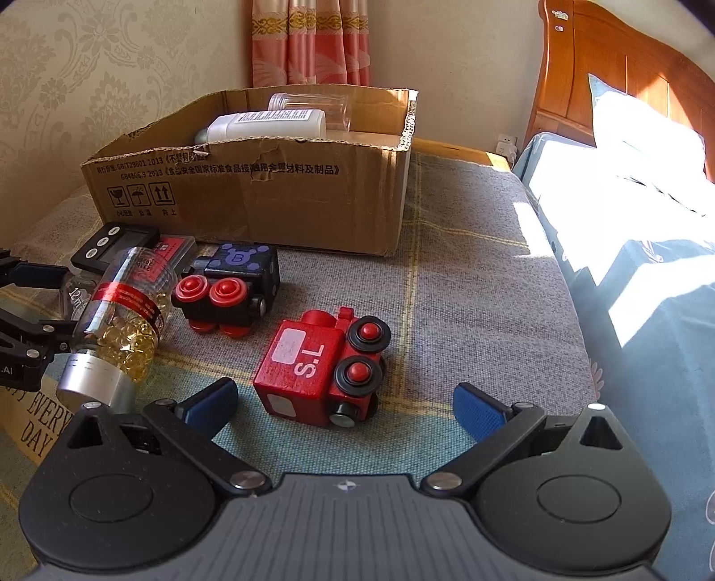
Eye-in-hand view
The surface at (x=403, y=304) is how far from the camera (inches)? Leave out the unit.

7.7

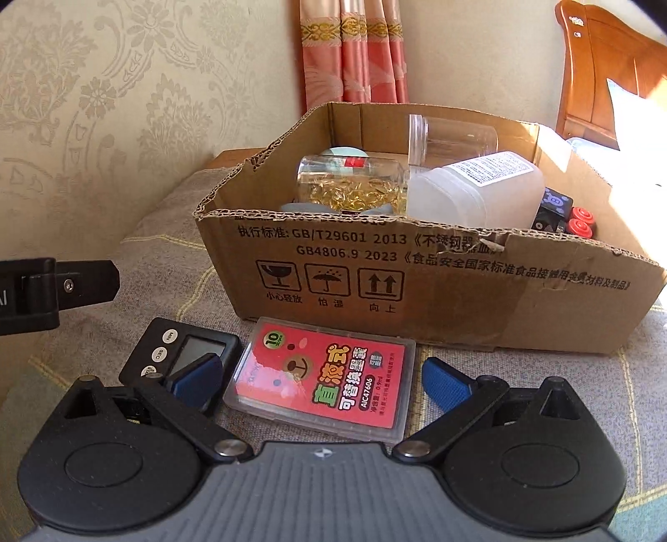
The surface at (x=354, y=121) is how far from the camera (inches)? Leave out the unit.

12.2

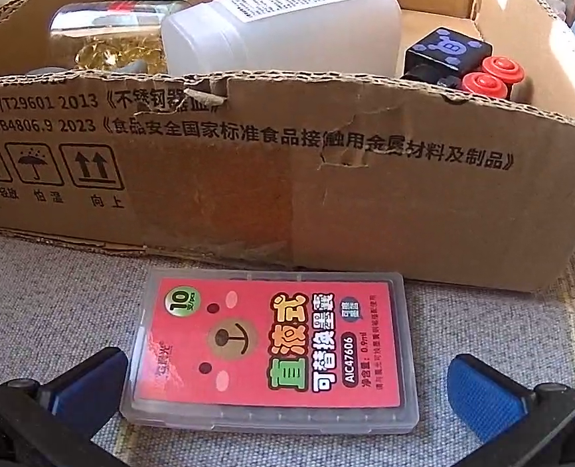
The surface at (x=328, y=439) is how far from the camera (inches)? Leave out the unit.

5.5

